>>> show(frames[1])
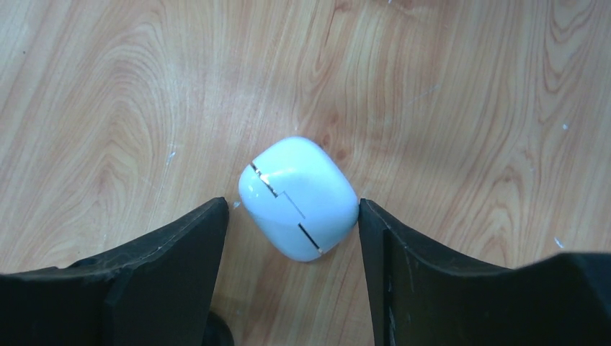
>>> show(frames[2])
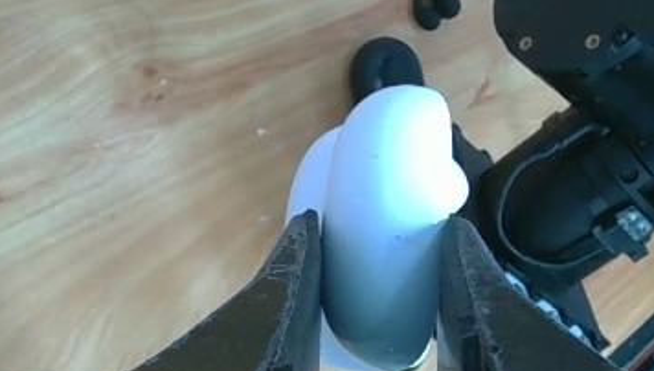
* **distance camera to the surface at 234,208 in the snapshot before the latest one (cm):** 15.4
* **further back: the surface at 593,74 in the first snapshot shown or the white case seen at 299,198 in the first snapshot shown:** surface at 593,74 in the first snapshot shown
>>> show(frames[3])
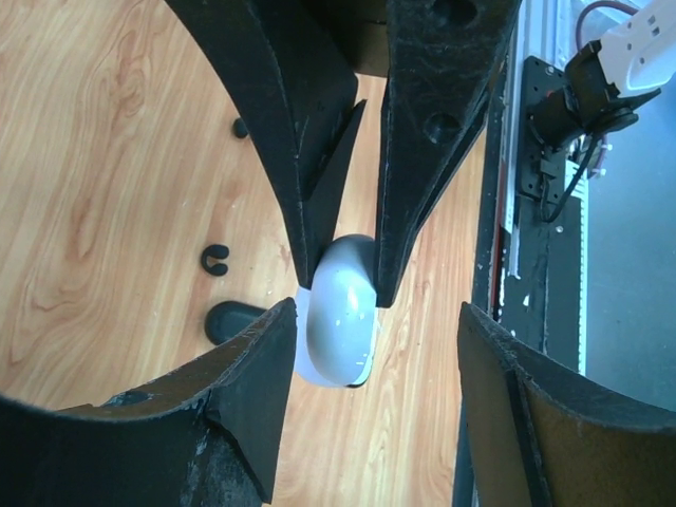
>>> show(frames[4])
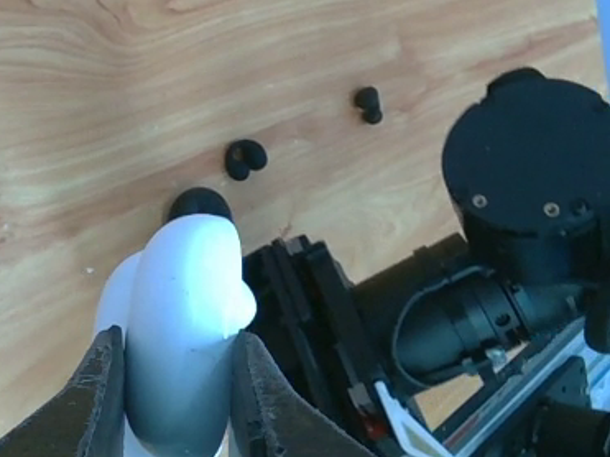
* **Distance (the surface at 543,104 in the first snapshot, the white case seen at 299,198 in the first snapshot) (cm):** 15.0
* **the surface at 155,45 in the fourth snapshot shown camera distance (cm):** 39.3
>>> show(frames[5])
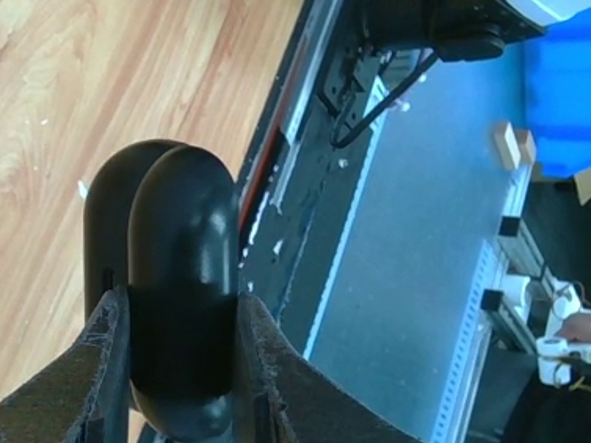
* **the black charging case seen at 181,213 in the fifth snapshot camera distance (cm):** 13.1
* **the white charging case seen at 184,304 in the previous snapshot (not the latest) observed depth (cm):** 13.3
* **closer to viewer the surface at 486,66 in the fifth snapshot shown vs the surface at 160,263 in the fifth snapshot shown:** surface at 160,263 in the fifth snapshot shown
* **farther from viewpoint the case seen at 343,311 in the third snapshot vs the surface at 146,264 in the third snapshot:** surface at 146,264 in the third snapshot
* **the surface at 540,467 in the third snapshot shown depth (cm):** 7.3
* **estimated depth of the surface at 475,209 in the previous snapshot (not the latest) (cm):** 24.7
